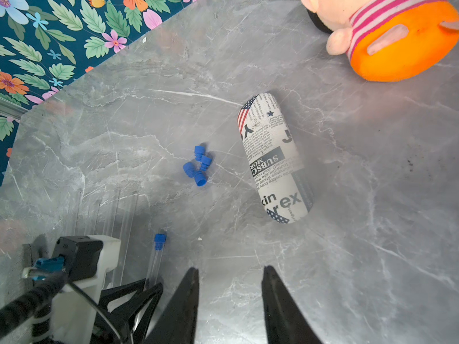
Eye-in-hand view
What is the length of the white newsprint-patterned can at its widest or tallest, whichever is longer, in centimetres?
15.4 cm.

How wide does the hand have to open to take the white newsprint-patterned can, in centimetres?
5.7 cm.

